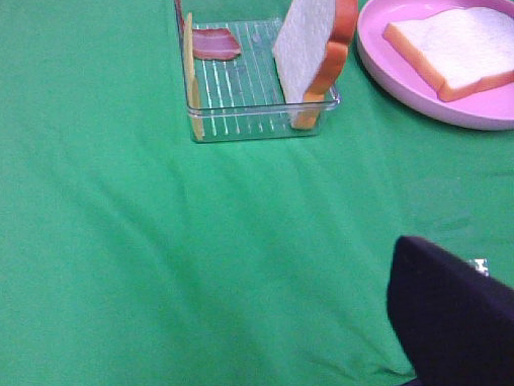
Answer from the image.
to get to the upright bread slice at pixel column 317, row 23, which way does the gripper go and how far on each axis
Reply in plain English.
11.2 centimetres to the right, 1.7 centimetres up and 32.3 centimetres forward in the gripper frame.
